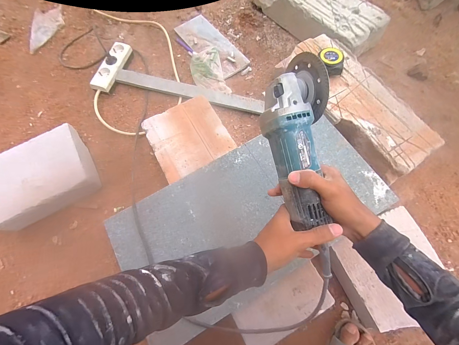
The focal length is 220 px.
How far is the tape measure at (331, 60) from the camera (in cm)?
61.2
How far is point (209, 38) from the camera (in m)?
0.80
